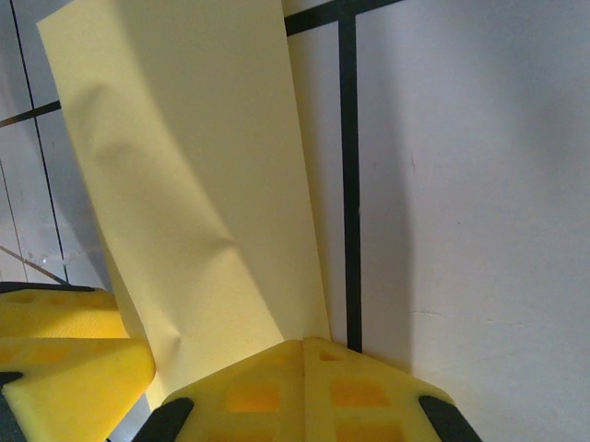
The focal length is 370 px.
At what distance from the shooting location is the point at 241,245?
0.100m

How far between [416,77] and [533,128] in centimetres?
2.1

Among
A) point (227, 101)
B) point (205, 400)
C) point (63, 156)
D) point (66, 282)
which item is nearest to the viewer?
point (205, 400)

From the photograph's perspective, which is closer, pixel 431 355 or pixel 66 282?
pixel 431 355

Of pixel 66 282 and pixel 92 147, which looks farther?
pixel 66 282

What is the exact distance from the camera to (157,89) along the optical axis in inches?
4.11

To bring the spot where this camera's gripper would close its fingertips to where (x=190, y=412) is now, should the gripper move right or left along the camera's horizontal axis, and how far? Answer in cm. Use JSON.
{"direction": "left", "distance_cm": 1.9}

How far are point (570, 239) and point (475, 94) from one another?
0.026 metres

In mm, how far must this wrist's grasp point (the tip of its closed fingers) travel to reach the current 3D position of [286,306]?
14

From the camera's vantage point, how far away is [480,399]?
0.067 metres

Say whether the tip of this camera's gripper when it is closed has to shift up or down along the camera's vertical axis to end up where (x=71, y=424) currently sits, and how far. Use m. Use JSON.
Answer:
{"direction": "down", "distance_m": 0.022}

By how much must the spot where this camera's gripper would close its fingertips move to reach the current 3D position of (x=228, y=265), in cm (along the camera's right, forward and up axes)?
(-2.1, 1.2, 2.3)

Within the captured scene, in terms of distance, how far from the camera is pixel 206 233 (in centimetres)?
10.7

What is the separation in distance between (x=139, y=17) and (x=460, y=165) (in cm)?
9.5

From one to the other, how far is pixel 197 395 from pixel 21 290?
126mm

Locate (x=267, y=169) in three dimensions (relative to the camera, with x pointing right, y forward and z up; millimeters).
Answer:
(-7, 88, 13)

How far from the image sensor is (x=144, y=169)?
0.118m

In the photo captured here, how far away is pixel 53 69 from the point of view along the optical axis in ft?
0.448

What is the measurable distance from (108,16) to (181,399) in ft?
0.364

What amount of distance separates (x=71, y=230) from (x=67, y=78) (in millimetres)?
92

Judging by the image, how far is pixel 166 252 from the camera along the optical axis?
0.405ft

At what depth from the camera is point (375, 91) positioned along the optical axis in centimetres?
6.9

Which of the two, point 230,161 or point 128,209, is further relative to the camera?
point 128,209

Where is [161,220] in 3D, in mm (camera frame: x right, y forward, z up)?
(-44, 120, 1)

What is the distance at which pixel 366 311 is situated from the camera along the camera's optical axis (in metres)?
0.080

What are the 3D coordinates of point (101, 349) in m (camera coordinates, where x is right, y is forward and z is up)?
(-0.061, 0.114, -0.040)

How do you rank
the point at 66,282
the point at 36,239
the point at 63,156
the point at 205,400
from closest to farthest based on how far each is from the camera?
the point at 205,400 → the point at 63,156 → the point at 66,282 → the point at 36,239
